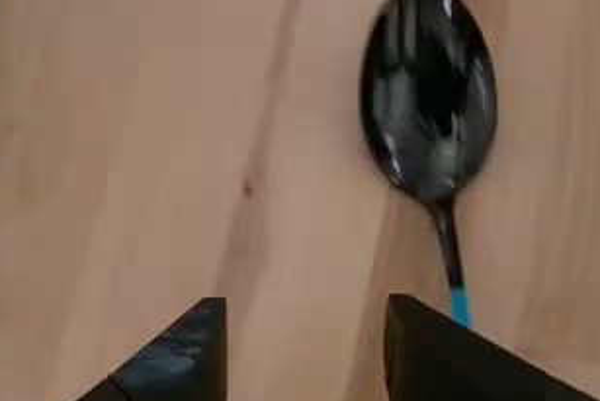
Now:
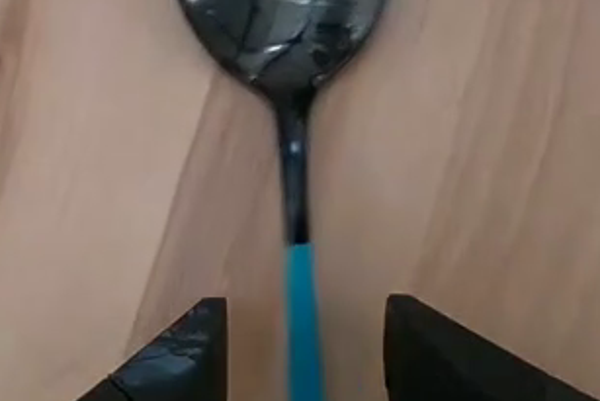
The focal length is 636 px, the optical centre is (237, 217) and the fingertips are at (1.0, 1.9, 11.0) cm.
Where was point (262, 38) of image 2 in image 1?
[420, 162]
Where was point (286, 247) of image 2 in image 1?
[450, 291]
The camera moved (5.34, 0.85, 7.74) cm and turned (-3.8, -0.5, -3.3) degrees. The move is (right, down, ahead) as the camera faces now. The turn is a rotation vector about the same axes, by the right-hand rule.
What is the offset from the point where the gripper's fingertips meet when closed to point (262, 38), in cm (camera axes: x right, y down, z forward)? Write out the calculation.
Same point in image 1: (420, 162)
Lens distortion: small
Without the rotation = (420, 162) rotated by (3.8, 0.5, 3.3) degrees = (432, 130)
Disparity in x = 432 - 262 = 170 px
Pixels from centre = 432 - 237 = 195 px
Depth = (focal length * move right - pixels from centre * move ahead) / disparity = (636 * 5.34 - 195 * 7.74) / 170 = (3396.24 - 1509.3) / 170 = 1886.94 / 170 = 11.1 cm
Right of the camera = (x - centre x) * depth / focal length = (262 - 237) * 11.1 / 636 = 0.4 cm
Down from the camera = (y - centre y) * depth / focal length = (38 - 217) * 11.1 / 636 = -3.1 cm
From the fingertips = (right, down, depth) - fingertips = (0.4, -3.1, 11.1) - (1.0, 1.9, 11.0) = (-0.6, -5.0, 0.1) cm
Is that point where the fingertips would close? no
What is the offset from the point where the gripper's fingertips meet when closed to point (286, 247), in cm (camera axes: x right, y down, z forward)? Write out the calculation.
Same point in image 1: (450, 291)
Lens distortion: small
Without the rotation = (450, 291) rotated by (3.8, 0.5, 3.3) degrees = (451, 261)
Disparity in x = 451 - 286 = 165 px
Pixels from centre = 451 - 237 = 214 px
Depth = (focal length * move right - pixels from centre * move ahead) / disparity = (636 * 5.34 - 214 * 7.74) / 165 = (3396.24 - 1656.36) / 165 = 1739.88 / 165 = 10.5 cm
Right of the camera = (x - centre x) * depth / focal length = (286 - 237) * 10.5 / 636 = 0.8 cm
Down from the camera = (y - centre y) * depth / focal length = (247 - 217) * 10.5 / 636 = 0.5 cm
From the fingertips = (right, down, depth) - fingertips = (0.8, 0.5, 10.5) - (1.0, 1.9, 11.0) = (-0.2, -1.4, -0.5) cm
Is that point where the fingertips would close? maybe
